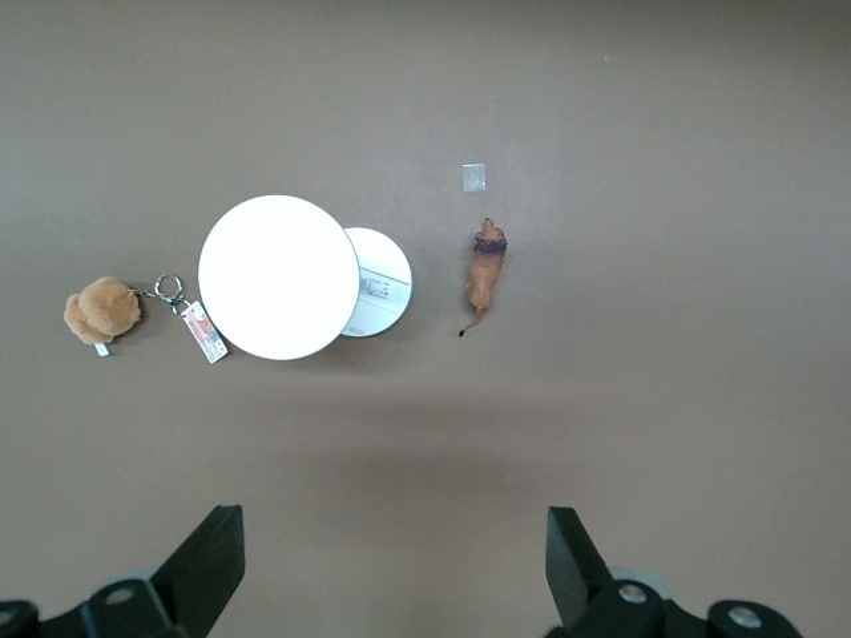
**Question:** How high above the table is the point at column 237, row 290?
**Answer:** It's 8.8 inches up.

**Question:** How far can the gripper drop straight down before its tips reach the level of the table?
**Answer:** The drop is 16.9 inches.

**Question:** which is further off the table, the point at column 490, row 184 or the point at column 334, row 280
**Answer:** It's the point at column 334, row 280.

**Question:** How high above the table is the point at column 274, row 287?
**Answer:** It's 8.8 inches up.

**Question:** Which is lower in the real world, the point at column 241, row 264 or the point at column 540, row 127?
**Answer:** It's the point at column 540, row 127.

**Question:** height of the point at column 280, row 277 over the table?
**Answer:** It's 8.8 inches up.

